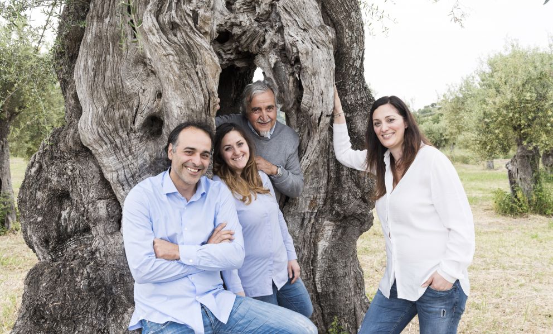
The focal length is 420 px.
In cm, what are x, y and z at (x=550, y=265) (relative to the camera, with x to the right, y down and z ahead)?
(566, 202, 863)

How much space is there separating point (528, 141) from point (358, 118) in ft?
38.0

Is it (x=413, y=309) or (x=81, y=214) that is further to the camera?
(x=81, y=214)

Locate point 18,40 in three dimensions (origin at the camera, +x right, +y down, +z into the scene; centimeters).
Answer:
(-238, -116, 385)

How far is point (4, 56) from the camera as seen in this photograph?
4863mm

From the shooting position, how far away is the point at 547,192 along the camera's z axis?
14422mm

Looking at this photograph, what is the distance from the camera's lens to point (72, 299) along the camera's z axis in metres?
3.65

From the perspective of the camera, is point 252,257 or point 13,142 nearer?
point 252,257

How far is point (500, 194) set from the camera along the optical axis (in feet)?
49.5

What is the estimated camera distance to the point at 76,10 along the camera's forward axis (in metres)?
4.17

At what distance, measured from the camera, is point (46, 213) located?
163 inches

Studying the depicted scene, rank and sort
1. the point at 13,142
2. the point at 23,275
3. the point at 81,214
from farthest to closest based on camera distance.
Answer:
the point at 13,142
the point at 23,275
the point at 81,214

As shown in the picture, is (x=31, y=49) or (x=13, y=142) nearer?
(x=31, y=49)

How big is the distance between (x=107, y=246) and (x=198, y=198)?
1.30 metres

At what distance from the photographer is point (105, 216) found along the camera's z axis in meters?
3.87

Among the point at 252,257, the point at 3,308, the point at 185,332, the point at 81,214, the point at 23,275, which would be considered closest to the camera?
the point at 185,332

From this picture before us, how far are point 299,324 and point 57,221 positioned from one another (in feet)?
8.70

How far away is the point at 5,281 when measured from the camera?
25.1 ft

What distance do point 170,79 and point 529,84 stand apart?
45.4ft

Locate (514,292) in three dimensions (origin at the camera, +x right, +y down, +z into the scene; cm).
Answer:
(404, 212, 708)

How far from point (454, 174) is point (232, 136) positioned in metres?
1.73

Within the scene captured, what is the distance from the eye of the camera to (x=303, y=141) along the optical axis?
173 inches

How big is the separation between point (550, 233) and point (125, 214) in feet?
39.8
